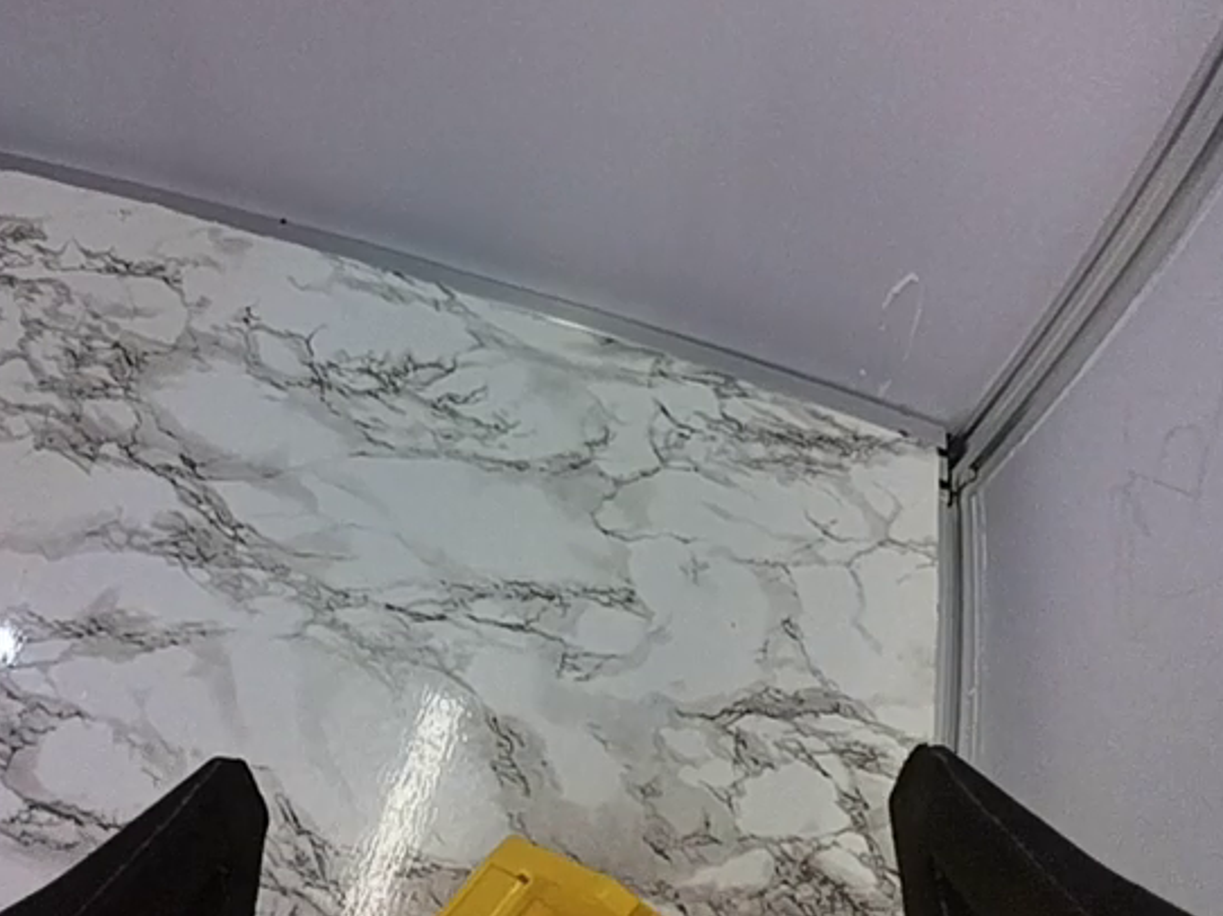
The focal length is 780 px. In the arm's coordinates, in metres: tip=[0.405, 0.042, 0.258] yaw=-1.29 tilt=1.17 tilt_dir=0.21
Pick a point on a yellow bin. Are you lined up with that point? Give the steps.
Yellow bin: pixel (531, 905)
Going straight down, the gripper lands at: (493, 910)
Offset right in the image: about 0.017 m
Offset up in the image: about 0.004 m
Image right, in the arm's axes = (cos(yaw), sin(yaw)) = (cos(-1.29), sin(-1.29)) = (0.277, -0.961)
Image up, in the arm's axes = (-sin(yaw), cos(yaw)) = (0.961, 0.277)
Move = offset right * image right + offset up * image up = 0.017 * (0.277, -0.961) + 0.004 * (0.961, 0.277) = (0.009, -0.015) m
Target = tip + move = (0.405, 0.042) + (0.009, -0.015) = (0.414, 0.027) m
Length of the move = sqrt(0.009^2 + (-0.015)^2) = 0.017 m
Lined up (within 0.02 m)? 0.017 < 0.02, so yes
